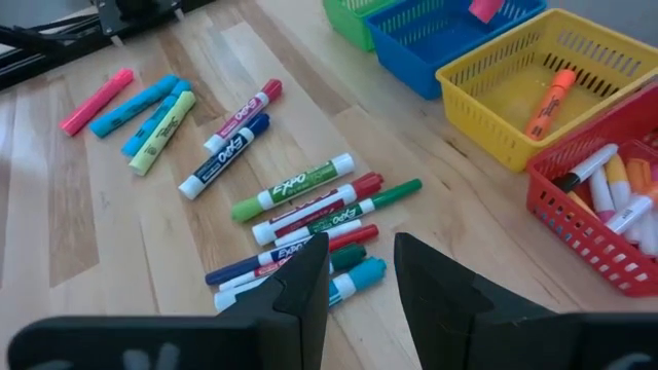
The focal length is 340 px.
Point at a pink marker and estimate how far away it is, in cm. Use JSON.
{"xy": [268, 94], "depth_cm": 38.7}
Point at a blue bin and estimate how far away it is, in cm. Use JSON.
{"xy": [426, 31], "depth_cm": 41.2}
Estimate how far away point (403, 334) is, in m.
0.235
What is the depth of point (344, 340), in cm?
23.9
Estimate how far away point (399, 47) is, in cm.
33.0
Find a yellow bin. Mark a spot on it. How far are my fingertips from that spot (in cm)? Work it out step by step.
Where the fingertips would meet: pixel (362, 243), depth ≈ 10.9 cm
Yellow bin: pixel (495, 81), depth ≈ 34.1 cm
Ahead = object depth − fingertip depth = 34.1 − 10.9 = 23.2 cm
Right of the fingertips ≈ 15.8 cm
Down from the fingertips ≈ -12.6 cm
Total distance = √(ahead² + right² + down²) = √(23.2² + 15.8² + (-12.6)²) = 30.8 cm
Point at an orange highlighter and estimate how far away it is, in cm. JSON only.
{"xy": [538, 126], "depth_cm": 29.2}
